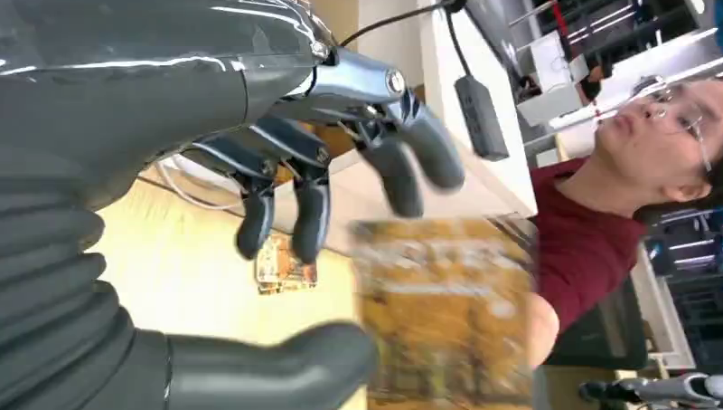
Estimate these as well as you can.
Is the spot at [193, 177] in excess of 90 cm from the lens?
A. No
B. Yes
A. No
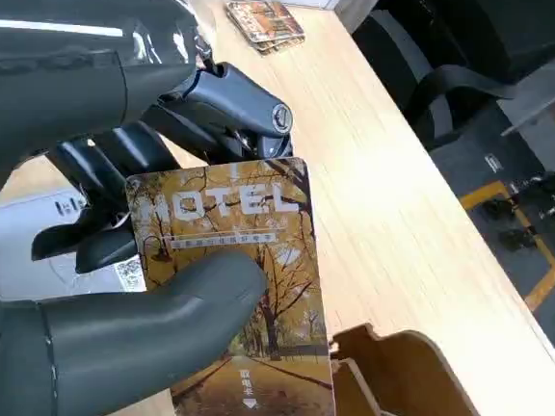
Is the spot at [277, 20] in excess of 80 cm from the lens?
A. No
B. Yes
A. No
